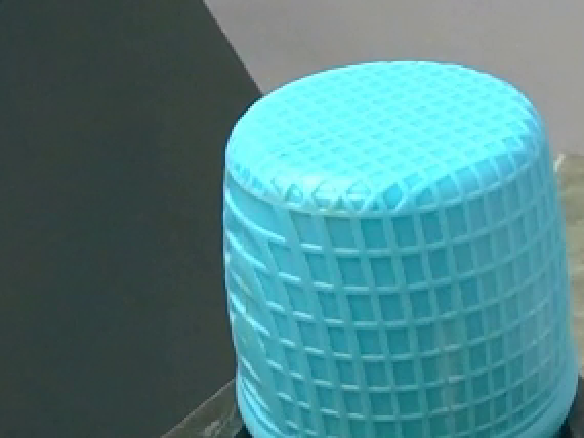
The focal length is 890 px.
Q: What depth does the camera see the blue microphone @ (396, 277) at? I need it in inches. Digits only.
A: 3.5
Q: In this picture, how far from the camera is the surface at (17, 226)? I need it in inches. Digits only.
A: 12.7
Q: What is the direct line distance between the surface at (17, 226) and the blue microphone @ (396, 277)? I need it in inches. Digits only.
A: 10.0
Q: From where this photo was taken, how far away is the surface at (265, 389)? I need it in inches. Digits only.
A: 4.1
